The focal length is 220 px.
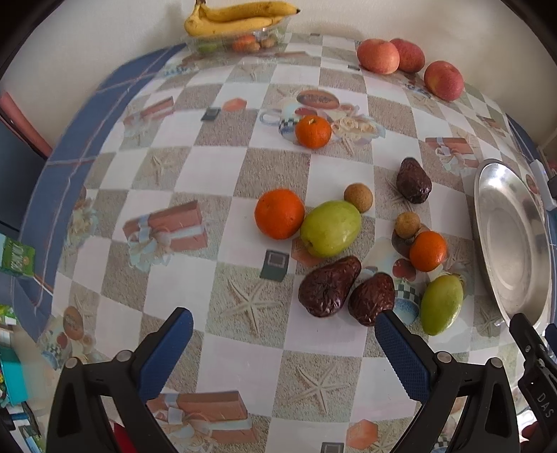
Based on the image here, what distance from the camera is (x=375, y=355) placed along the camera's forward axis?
5.72 inches

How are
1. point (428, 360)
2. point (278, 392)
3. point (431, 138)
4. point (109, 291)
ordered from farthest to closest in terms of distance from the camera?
1. point (431, 138)
2. point (109, 291)
3. point (278, 392)
4. point (428, 360)

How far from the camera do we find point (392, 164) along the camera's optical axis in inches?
8.23

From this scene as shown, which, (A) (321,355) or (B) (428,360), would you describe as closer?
(B) (428,360)

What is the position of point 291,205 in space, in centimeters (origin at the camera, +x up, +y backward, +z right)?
(1.5, -15.9, 1.0)

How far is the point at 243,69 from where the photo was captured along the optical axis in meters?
0.274

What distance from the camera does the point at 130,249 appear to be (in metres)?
0.185

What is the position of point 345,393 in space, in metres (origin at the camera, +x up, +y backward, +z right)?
(-0.135, -0.135, 0.055)

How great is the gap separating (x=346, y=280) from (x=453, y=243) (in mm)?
140

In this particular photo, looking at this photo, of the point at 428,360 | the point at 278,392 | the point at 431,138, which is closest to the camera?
the point at 428,360

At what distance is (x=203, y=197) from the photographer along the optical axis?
20.1cm

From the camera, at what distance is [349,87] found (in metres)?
0.249

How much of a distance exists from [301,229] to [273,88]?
8.25 inches

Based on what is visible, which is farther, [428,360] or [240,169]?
[240,169]

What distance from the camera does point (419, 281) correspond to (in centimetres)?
16.6

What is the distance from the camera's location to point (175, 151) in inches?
8.85

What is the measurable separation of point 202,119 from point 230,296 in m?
0.210

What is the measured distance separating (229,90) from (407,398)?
409 millimetres

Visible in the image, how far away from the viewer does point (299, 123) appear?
0.200 metres

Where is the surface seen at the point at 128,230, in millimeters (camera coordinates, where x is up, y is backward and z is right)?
(-1, -192, -159)

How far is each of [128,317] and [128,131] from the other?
0.257 m

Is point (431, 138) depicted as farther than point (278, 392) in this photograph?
Yes

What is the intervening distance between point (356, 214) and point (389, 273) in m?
0.063
